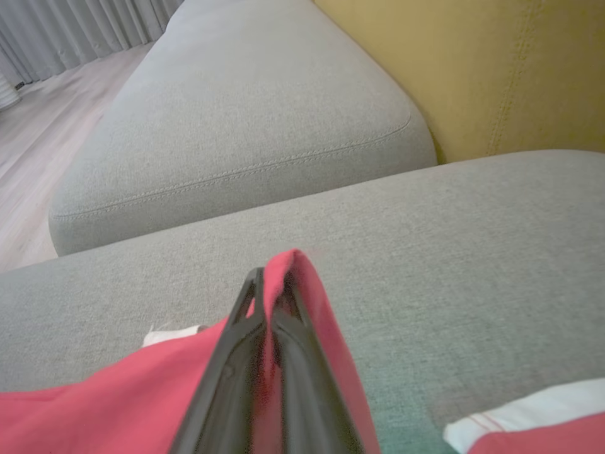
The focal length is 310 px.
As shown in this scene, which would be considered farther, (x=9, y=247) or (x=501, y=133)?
(x=9, y=247)

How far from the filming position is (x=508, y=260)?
186 millimetres

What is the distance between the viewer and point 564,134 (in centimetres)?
35.7

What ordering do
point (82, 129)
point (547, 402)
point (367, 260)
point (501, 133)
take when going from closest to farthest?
point (547, 402) < point (367, 260) < point (501, 133) < point (82, 129)

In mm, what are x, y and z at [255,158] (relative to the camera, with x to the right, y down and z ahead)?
(-57, -82, 379)

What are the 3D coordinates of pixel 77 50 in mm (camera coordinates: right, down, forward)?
(-2159, -1708, 2832)

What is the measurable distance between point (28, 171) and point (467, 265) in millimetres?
1828

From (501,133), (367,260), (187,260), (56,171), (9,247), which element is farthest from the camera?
(56,171)

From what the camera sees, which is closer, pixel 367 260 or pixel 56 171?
pixel 367 260

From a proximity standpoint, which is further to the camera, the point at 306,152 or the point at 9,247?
the point at 9,247

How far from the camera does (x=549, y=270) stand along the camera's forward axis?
17.8cm

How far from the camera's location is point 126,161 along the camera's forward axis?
404 mm

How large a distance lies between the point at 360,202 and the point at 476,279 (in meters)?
0.103

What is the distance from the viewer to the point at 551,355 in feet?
0.468

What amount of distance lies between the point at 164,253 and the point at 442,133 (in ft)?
1.209

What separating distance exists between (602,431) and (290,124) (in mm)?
374

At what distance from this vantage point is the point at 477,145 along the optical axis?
1.272 ft

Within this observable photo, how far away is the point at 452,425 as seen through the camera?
109mm

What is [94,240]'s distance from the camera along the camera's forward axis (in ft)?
1.247

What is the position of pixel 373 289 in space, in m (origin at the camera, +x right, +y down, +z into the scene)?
(0.040, 0.036, 0.180)

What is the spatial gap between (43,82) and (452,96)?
3810 millimetres

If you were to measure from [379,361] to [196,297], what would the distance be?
0.376ft

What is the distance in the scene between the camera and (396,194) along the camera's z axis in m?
0.257
